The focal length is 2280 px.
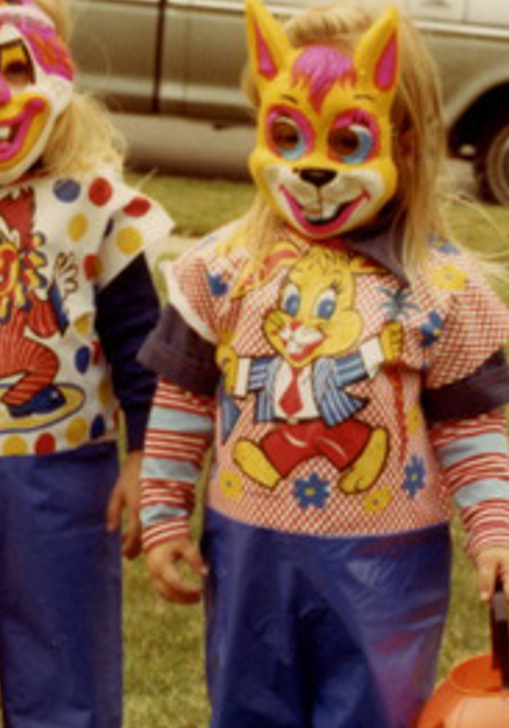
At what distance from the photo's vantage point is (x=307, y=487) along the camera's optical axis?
3088mm

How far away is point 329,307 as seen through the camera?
3098mm

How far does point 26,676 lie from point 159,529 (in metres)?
0.35

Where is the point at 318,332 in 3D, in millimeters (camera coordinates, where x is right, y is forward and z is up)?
(87, 3091, 43)

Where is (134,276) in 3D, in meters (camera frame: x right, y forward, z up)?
(-0.18, 3.36, 0.13)

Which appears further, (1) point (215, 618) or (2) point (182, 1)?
(2) point (182, 1)

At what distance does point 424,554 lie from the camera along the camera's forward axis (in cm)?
313

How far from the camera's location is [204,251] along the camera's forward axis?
3202mm

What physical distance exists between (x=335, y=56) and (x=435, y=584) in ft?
2.42

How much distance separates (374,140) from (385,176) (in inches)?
2.1

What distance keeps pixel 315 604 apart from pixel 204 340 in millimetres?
400

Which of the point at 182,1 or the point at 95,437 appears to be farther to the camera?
the point at 182,1

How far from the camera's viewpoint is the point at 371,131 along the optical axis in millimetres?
3074

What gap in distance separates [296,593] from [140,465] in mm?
349

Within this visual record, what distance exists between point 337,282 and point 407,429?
0.22 meters

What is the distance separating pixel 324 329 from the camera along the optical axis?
3091 millimetres

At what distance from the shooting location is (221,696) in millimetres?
3210

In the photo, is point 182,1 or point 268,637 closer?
point 268,637

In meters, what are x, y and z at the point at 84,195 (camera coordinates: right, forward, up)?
(-0.25, 3.31, 0.24)

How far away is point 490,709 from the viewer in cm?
299

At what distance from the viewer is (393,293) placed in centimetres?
311
